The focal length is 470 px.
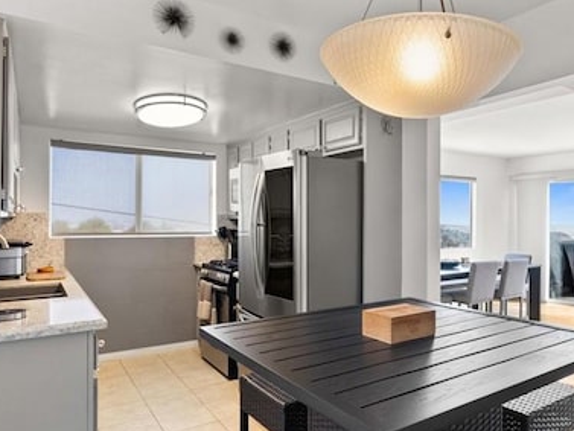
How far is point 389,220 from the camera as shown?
3178mm

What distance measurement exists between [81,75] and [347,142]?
165 centimetres

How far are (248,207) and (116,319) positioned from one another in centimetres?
207

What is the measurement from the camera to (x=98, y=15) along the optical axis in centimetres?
227

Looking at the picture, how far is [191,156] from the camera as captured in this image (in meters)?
5.26

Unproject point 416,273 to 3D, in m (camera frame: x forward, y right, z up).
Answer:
(3.10, 0.89, -0.40)

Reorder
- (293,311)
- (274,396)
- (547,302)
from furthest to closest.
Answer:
(547,302)
(293,311)
(274,396)

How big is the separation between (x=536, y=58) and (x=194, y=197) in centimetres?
386

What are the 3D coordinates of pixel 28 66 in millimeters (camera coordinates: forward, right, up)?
(2865, -1375, 809)

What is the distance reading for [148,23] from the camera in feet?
7.76

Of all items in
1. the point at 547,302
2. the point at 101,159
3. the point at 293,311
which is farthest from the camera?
the point at 547,302

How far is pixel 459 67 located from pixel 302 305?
1.90 metres

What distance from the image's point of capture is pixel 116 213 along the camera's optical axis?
16.3 ft

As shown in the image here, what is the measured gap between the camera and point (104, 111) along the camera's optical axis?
3972 millimetres

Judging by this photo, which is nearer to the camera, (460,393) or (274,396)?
(460,393)

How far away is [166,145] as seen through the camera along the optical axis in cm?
512

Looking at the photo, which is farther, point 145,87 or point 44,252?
point 44,252

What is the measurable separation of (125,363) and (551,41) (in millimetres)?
4282

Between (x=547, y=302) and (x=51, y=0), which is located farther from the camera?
(x=547, y=302)

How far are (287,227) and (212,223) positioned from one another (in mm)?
2454

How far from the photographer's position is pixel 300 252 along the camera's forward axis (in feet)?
9.58

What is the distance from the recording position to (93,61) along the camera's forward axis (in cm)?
274

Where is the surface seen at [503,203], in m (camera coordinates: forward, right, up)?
(7.28, 3.57, 0.20)
